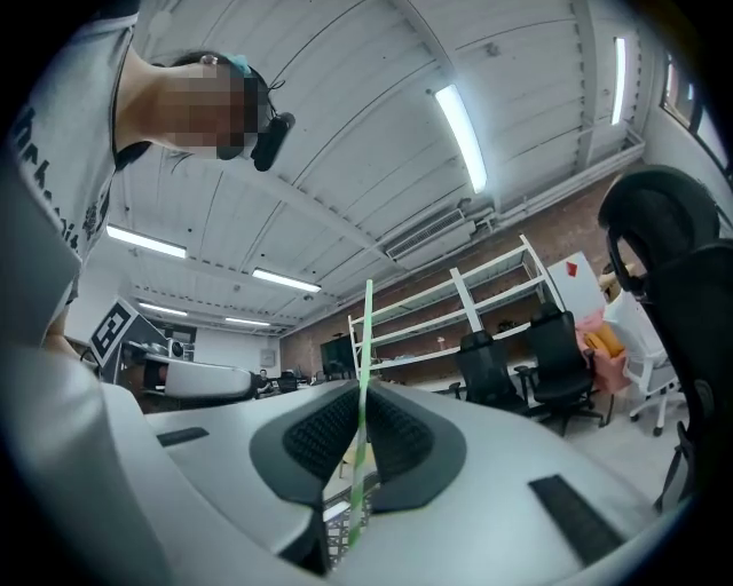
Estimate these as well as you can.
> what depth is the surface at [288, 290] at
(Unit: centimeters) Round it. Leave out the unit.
322
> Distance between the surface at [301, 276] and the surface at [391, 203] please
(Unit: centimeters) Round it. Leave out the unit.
190
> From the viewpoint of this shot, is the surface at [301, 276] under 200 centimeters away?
No.
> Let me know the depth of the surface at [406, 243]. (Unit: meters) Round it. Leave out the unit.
2.29
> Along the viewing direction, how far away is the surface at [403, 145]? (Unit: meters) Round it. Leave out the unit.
1.31
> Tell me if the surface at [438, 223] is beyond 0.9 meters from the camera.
Yes.
